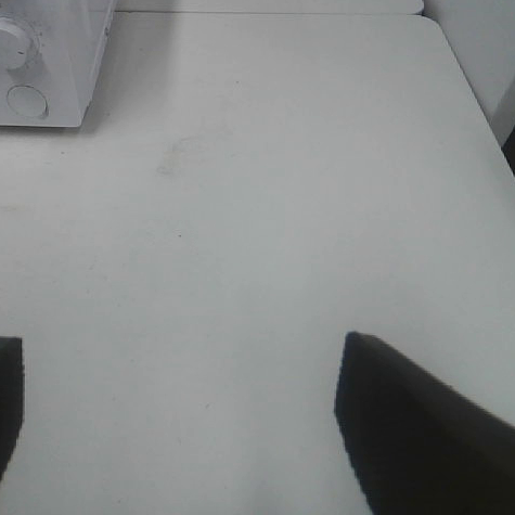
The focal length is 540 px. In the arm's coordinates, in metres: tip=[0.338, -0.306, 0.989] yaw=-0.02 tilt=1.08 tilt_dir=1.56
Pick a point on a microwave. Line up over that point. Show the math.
Microwave: pixel (40, 72)
Spot straight below the gripper: below the picture
Gap right in the picture ≈ -0.117 m
Gap up in the picture ≈ 0.359 m
Picture right, in the arm's axes = (cos(yaw), sin(yaw)) = (cos(-0.02), sin(-0.02)) = (1.000, -0.020)
Picture up, in the arm's axes = (-sin(yaw), cos(yaw)) = (0.020, 1.000)
Move = gap right * picture right + gap up * picture up = -0.117 * (1.000, -0.020) + 0.359 * (0.020, 1.000) = (-0.110, 0.361) m
Goal = tip + move = (0.338, -0.306) + (-0.110, 0.361) = (0.228, 0.055) m
Distance to move = sqrt((-0.110)^2 + 0.361^2) = 0.377 m
Already lined up (within 0.02 m)? 0.377 >= 0.02, so no
